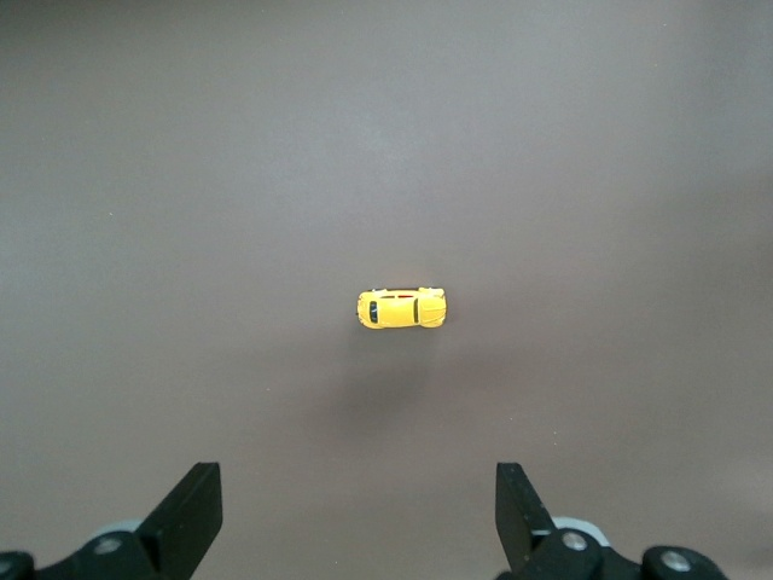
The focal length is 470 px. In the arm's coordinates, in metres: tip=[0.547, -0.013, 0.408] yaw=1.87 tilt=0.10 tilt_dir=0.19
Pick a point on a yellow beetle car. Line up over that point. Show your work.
Yellow beetle car: at (408, 307)
Spot straight below the gripper: (385, 284)
Gap right in the image: about 0.028 m
Gap up in the image: about -0.022 m
Image right, in the arm's axes = (cos(yaw), sin(yaw)) = (cos(1.87), sin(1.87)) = (-0.295, 0.956)
Image up, in the arm's axes = (-sin(yaw), cos(yaw)) = (-0.956, -0.295)
Move = gap right * image right + gap up * image up = 0.028 * (-0.295, 0.956) + (-0.022) * (-0.956, -0.295) = (0.013, 0.033) m
Goal = tip + move = (0.547, -0.013) + (0.013, 0.033) = (0.560, 0.020) m
Length of the move = sqrt(0.013^2 + 0.033^2) = 0.035 m
Lined up already (within 0.02 m)? 0.035 >= 0.02, so no
